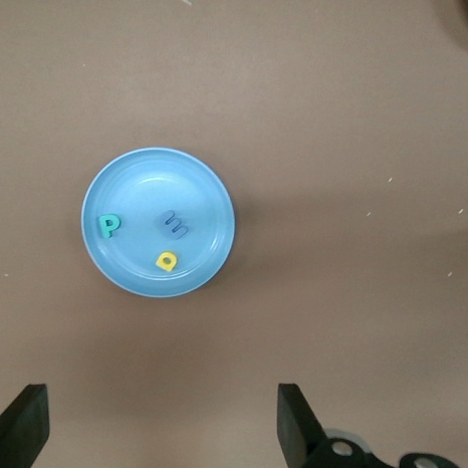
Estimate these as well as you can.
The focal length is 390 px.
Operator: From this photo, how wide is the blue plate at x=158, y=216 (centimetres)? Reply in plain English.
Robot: Around 19.7 cm across.
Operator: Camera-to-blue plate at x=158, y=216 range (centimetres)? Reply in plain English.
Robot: Approximately 51.8 cm.
